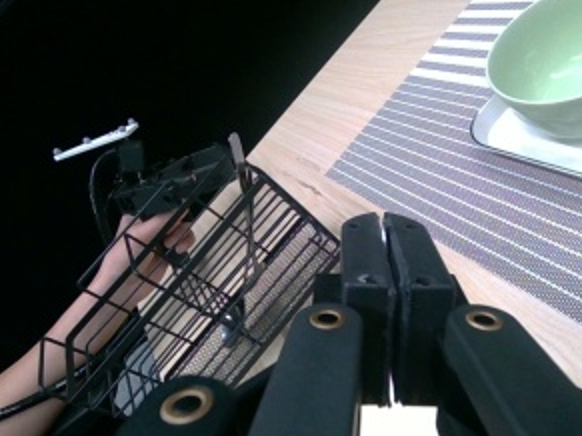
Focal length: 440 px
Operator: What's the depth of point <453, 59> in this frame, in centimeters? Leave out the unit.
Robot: 45.2
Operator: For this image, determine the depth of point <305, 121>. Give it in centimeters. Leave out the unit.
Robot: 59.7
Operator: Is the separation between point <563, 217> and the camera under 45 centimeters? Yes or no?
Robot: Yes
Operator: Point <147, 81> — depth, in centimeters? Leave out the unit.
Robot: 113.6
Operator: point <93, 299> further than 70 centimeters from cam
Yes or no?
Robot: No
